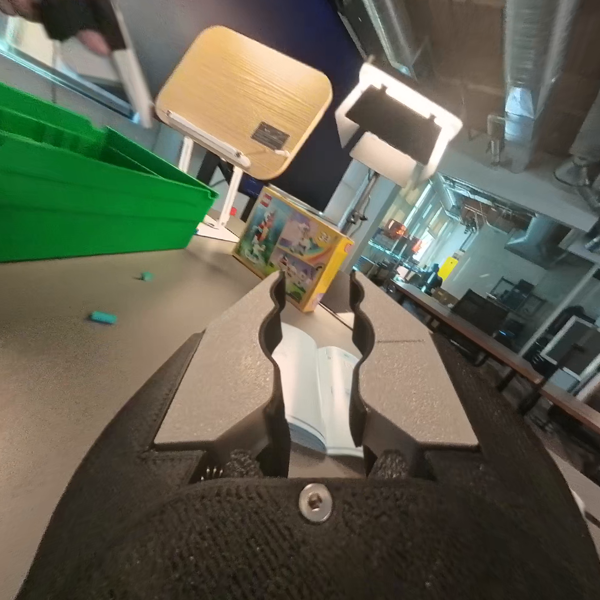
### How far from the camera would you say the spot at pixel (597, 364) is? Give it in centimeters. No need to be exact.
About 148 centimeters.

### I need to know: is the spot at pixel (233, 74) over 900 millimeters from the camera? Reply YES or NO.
NO.

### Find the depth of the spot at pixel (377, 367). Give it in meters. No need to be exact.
About 0.08 meters.

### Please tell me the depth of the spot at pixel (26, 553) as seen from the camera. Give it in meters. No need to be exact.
About 0.12 meters.

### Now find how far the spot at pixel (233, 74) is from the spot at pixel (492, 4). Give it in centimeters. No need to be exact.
About 340 centimeters.

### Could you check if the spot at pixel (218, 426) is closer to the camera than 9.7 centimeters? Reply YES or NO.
YES.

